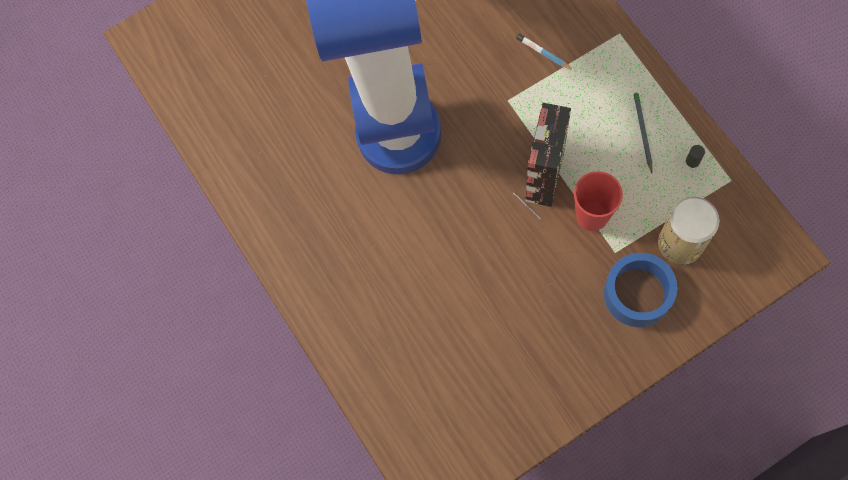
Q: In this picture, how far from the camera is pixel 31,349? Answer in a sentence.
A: I'd say 2.24 m.
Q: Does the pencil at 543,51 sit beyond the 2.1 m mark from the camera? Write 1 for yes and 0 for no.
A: 0
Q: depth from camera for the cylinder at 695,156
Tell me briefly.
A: 1.54 m from the camera.
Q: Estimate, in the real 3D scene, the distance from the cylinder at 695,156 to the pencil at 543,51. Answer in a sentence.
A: That's roughly 0.29 m.
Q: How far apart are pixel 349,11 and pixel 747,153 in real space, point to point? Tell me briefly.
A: ~1.43 m
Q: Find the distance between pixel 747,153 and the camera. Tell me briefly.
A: About 2.26 m.
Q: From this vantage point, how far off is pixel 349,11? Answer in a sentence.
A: Pixel 349,11 sits about 1.05 m away.
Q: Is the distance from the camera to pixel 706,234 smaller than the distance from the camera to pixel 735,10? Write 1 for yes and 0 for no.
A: 1
